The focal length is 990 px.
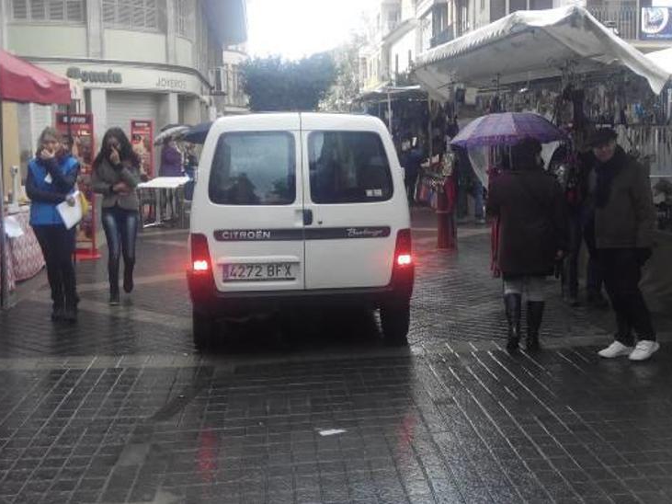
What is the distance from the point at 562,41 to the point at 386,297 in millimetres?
2775

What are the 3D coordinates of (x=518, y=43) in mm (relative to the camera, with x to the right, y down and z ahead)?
(1809, -2062, 9699)

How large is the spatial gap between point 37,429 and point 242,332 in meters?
2.97

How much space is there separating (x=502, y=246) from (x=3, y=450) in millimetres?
3855

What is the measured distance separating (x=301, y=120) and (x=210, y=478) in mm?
3487

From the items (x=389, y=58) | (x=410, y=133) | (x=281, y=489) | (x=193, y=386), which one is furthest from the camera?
(x=389, y=58)

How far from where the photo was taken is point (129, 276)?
35.4ft

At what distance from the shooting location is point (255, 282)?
7502mm

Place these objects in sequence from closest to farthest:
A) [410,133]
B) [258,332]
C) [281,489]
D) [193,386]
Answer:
[281,489], [193,386], [258,332], [410,133]

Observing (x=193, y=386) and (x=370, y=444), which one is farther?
(x=193, y=386)

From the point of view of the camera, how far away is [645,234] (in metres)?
7.04

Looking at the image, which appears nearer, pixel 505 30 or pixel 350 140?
pixel 350 140

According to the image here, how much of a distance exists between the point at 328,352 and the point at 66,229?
2.95 metres

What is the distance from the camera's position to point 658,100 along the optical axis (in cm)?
935

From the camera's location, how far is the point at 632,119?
9.70 metres

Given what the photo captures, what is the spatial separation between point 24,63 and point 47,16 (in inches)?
610

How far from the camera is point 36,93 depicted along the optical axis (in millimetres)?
11016

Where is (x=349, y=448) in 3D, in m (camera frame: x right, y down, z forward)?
(0.08, 1.07, 5.43)

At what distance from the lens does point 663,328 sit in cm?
833

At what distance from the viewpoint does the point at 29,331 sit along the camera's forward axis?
9083mm

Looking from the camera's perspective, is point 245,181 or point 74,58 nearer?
point 245,181

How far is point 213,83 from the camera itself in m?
44.4

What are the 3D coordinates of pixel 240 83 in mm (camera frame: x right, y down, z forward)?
(-5605, -9945, 58941)
